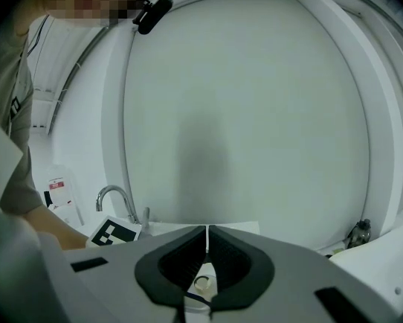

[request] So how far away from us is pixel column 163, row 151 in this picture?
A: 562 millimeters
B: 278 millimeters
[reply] A
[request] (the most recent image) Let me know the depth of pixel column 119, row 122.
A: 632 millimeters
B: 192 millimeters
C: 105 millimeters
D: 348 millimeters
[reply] A
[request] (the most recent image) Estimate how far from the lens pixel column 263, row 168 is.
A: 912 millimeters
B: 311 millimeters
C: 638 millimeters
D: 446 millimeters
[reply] D
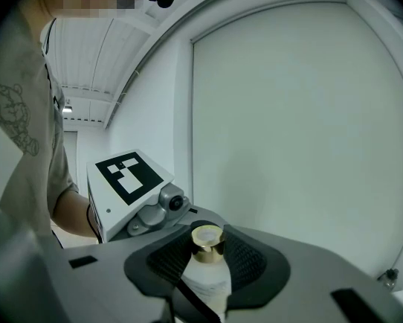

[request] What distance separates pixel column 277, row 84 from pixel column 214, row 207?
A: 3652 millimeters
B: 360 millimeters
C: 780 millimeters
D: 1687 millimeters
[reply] C
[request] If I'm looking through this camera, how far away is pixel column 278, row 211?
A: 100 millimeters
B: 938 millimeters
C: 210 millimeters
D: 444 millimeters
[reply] D
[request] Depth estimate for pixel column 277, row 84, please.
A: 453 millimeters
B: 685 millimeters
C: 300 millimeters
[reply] A
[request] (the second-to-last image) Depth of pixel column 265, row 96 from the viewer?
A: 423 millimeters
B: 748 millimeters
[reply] A
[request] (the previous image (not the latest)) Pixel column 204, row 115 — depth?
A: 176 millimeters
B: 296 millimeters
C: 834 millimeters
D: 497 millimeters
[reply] D
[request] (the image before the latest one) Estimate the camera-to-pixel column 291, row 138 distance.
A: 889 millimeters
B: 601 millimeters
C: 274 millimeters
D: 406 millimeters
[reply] D
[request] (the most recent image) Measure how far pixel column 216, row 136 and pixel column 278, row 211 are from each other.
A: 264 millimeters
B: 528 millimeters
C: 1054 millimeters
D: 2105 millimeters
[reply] B
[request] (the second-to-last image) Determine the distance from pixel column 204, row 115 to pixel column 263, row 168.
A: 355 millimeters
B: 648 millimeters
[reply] A
